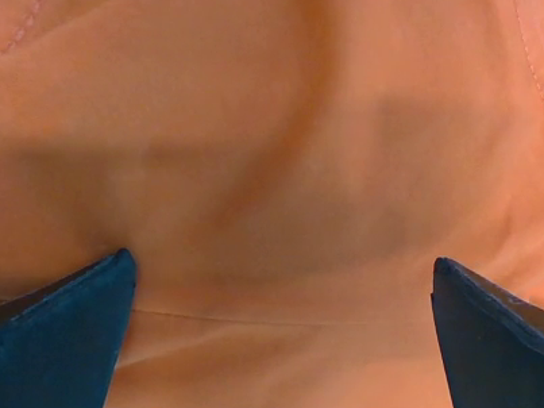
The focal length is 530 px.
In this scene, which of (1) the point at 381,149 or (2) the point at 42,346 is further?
(1) the point at 381,149

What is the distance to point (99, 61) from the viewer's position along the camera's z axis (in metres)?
0.127

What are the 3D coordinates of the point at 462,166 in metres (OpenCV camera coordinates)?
(0.062, -0.012, 0.170)

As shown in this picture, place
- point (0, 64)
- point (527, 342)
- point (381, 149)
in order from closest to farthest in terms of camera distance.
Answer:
1. point (527, 342)
2. point (0, 64)
3. point (381, 149)

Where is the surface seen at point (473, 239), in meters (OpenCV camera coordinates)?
(0.072, 0.013, 0.185)

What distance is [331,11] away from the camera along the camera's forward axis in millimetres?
139

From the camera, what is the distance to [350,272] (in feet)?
0.559

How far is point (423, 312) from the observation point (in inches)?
7.55

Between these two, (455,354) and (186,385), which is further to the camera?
(186,385)

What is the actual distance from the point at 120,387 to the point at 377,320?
0.289 feet

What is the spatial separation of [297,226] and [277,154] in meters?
0.023

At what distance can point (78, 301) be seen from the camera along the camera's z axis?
11.7cm

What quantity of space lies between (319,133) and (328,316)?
66 mm

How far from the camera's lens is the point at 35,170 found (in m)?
0.131

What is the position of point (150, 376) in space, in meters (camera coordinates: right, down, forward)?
(-0.038, 0.055, 0.170)

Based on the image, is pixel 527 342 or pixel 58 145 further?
pixel 58 145

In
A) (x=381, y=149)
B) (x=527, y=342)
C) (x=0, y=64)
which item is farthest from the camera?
(x=381, y=149)

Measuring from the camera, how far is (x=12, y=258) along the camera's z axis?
136mm

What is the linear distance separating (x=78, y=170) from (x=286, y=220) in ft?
0.191

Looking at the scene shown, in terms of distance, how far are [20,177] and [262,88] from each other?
6.4 cm

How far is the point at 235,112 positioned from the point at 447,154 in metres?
0.071

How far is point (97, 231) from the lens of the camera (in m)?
0.143

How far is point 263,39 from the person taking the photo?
0.456 feet
